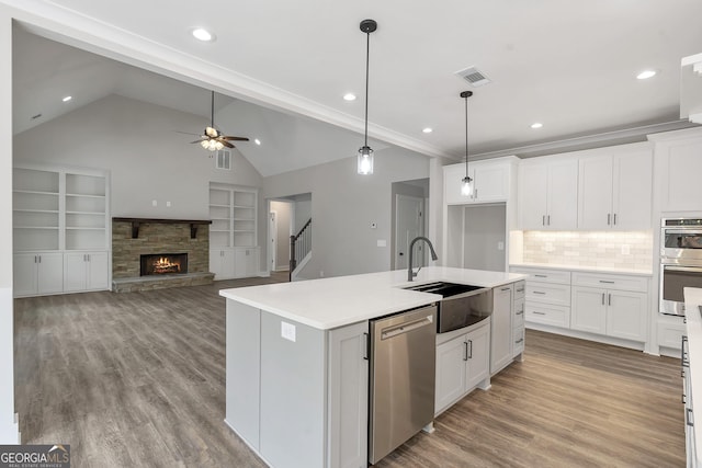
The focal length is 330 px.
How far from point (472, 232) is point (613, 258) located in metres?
2.06

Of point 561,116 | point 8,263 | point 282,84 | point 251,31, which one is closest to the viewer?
point 8,263

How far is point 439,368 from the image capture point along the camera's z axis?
7.70 ft

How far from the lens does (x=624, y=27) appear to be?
7.51ft

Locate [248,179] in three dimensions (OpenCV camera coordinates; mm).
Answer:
(-3074, -1644, 9852)

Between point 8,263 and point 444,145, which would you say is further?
point 444,145

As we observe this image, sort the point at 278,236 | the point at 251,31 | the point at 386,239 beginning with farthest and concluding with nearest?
the point at 278,236 > the point at 386,239 > the point at 251,31

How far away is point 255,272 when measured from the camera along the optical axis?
10.1 metres

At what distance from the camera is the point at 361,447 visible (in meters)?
1.82

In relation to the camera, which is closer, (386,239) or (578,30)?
(578,30)

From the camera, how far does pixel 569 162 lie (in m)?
4.60

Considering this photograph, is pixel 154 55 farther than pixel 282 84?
No

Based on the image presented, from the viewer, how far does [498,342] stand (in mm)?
3096

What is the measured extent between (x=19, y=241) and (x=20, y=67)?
5020mm

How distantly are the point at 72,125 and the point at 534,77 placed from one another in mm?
8642

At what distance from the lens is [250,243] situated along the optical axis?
10.2m

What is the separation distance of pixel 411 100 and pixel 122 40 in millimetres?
2643

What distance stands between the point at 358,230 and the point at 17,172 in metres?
7.07

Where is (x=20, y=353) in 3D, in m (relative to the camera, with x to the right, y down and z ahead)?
(-3.60, 1.30, 3.58)

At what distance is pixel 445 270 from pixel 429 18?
259 cm

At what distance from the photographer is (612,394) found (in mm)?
2873

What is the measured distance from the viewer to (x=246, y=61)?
9.30 ft

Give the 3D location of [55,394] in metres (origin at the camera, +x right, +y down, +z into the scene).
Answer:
(-2.46, 1.33, 2.73)
